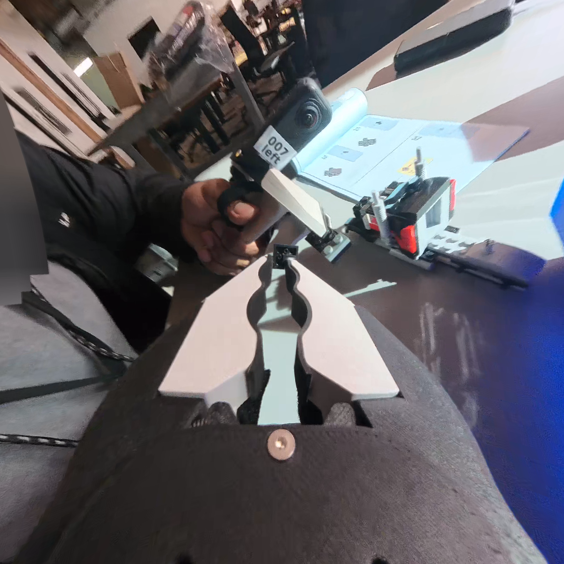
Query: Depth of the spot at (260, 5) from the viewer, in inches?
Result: 113.8 in.
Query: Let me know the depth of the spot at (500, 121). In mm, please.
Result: 218 mm.
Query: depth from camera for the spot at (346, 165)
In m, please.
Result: 0.292 m.
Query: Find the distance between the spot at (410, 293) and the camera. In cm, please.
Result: 17.2 cm.
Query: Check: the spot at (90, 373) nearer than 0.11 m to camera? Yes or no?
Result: No.
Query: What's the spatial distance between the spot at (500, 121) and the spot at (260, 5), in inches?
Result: 166.1 in.
